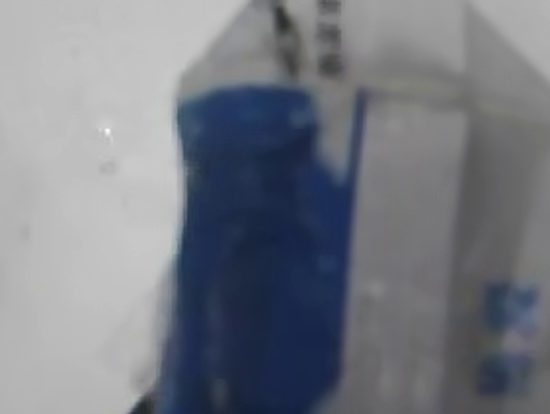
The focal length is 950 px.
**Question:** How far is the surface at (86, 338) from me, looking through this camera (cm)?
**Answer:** 30 centimeters

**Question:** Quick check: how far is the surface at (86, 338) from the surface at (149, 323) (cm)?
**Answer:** 2 centimeters

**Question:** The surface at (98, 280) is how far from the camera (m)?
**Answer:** 0.30 meters

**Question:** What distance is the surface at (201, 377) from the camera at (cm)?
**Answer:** 7 centimeters

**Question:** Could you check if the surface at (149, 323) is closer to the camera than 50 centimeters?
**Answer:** Yes

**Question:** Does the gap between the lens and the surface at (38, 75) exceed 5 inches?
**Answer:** Yes

